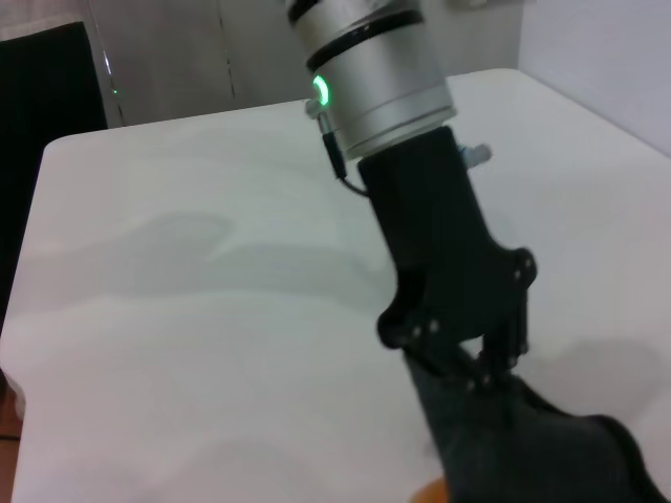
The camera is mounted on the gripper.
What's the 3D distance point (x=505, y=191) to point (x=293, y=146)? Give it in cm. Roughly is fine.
22 centimeters
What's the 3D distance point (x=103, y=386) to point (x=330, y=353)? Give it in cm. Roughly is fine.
14 centimeters
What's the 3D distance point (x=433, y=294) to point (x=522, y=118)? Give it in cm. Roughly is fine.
49 centimeters
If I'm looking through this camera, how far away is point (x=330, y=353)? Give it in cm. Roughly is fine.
41 centimeters
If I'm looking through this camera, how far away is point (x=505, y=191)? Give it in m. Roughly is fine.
0.57 meters
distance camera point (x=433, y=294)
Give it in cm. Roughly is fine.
27 centimeters
